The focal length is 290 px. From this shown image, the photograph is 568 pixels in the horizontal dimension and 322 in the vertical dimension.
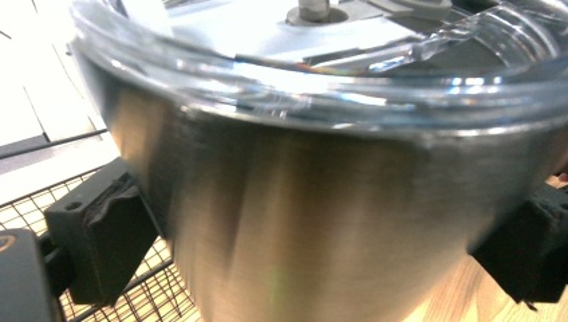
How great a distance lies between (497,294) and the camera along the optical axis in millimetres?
258

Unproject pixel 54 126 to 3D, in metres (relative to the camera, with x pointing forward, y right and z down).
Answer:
(1.520, -1.213, -0.182)

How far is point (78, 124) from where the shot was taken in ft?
5.04

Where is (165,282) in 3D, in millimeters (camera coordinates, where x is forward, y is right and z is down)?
(264, -108, 111)

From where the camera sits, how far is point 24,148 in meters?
1.39

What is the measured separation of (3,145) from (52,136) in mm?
208

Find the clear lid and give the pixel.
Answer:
[322, 66]

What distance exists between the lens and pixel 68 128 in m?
1.51

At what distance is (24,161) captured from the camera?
1.34m

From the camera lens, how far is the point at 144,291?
0.26 metres

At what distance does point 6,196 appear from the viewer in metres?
0.36

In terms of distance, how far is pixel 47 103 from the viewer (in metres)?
1.70
